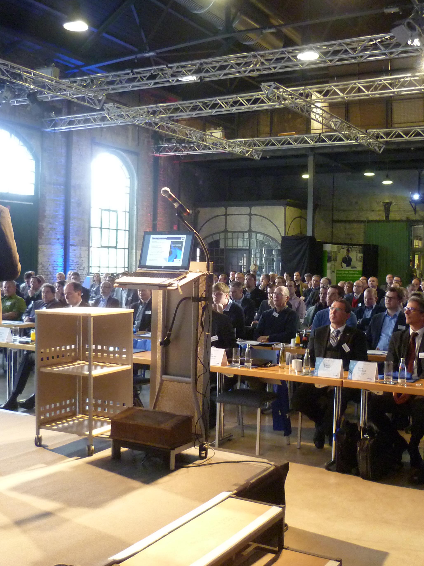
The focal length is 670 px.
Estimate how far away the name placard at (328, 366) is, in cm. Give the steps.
Edge pixels: (315, 368), (343, 368)
Real span ≈ 22.2 cm
Span in the image = 343 - 315 = 28 px
Distance from the camera = focal length * real span / span in the image = 670 * 22.2 / 28 = 531.2 cm
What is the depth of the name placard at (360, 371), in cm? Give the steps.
Edge pixels: (348, 369), (376, 372)
Real span ≈ 22.3 cm
Span in the image = sqrt((376 - 348)^2 + (372 - 369)^2) = 28 px
Distance from the camera = focal length * real span / span in the image = 670 * 22.3 / 28 = 533.6 cm
